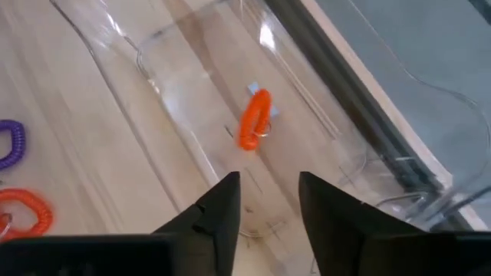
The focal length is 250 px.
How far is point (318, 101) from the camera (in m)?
0.24
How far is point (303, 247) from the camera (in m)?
0.21
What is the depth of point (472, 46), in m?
0.25
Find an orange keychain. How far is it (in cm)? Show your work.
Location: (255, 118)
Endpoints: (251, 150), (259, 90)
Apparent size = √((259 − 251)² + (150 − 90)²) = 61 px
Real size ≈ 5.7 cm
Depth = focal length × real size ÷ apparent size = 250 × 5.7 ÷ 61 = 23.4 cm
